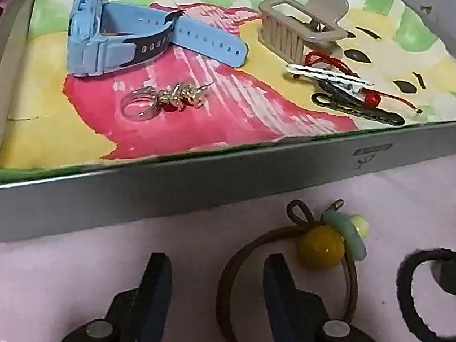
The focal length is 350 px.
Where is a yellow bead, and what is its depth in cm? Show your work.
Pixel: (321, 248)
Edges: (299, 259), (342, 238)
Size in the image = √((342 − 299)² + (259 − 238)²) = 48 px
Actual size ≈ 1.8 cm
Distance from the camera = focal length × actual size ÷ size in the image = 350 × 1.8 ÷ 48 = 13.1 cm
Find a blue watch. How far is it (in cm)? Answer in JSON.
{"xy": [108, 47], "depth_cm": 16.6}
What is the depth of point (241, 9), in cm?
27.0
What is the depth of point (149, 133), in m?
0.158
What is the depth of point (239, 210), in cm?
14.3
